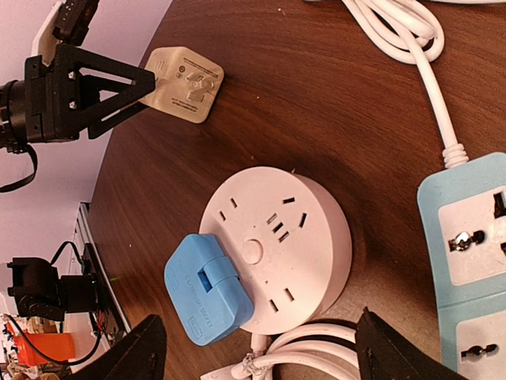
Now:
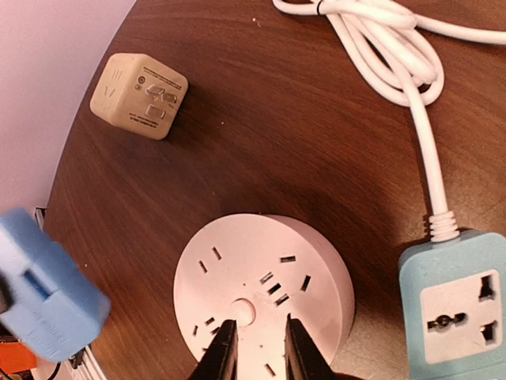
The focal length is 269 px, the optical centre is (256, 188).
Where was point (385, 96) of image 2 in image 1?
[394, 57]
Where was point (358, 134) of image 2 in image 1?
[375, 91]
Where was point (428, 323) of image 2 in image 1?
[449, 242]
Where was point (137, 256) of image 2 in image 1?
[181, 226]
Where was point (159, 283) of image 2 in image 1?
hidden
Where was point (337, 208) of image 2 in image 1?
[362, 156]
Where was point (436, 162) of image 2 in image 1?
[442, 103]
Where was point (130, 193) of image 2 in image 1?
[175, 170]
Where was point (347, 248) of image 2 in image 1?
[373, 190]
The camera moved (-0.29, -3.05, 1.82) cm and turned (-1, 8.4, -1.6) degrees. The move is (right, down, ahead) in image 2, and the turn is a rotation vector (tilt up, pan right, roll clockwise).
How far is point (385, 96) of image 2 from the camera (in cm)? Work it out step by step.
In image 1: (394, 57)
Lens distortion: too large to triangulate
Estimated depth ~ 12.6 cm
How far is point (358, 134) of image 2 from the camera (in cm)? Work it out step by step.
In image 1: (375, 91)
Lens distortion: too large to triangulate
Estimated depth ~ 13.6 cm
